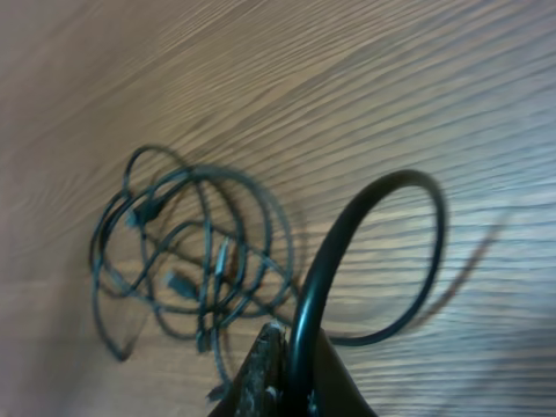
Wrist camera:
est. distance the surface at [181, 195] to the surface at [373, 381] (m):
0.232
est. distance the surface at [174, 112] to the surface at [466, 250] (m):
0.301
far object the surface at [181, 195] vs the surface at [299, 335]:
surface at [181, 195]
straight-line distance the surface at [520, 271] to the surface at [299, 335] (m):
0.164
